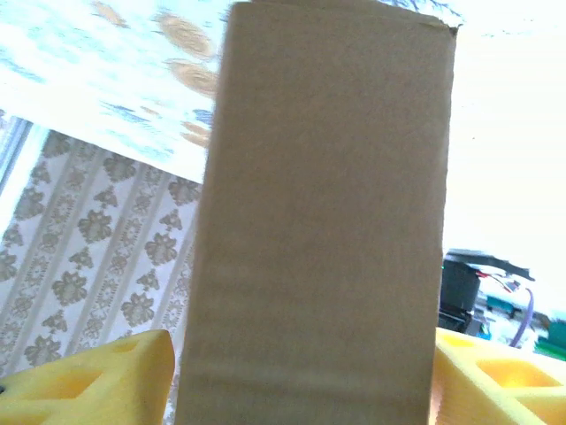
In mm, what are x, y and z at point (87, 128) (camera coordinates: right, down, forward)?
(-281, -119, 487)

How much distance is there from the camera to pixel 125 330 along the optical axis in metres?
0.72

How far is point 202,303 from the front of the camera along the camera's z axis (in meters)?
0.07

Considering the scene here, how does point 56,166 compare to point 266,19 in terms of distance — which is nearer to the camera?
point 266,19

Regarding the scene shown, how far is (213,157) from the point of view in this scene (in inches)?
2.60

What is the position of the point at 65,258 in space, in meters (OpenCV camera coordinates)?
(-0.453, 0.096, 0.702)

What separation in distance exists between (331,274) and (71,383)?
5.9cm

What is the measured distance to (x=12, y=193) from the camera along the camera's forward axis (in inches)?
26.69

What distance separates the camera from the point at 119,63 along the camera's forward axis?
20.5cm

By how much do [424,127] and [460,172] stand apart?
0.14 metres

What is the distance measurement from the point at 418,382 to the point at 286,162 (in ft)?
0.17

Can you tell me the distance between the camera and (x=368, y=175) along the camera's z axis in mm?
67

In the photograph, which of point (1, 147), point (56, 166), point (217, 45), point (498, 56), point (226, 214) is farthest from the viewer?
point (56, 166)

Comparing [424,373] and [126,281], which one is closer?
[424,373]

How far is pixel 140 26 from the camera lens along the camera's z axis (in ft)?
0.50

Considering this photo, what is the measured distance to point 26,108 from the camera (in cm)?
49.6

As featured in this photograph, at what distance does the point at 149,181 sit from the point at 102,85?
502mm

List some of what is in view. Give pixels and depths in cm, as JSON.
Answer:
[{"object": "box", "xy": [327, 222], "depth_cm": 6.6}]
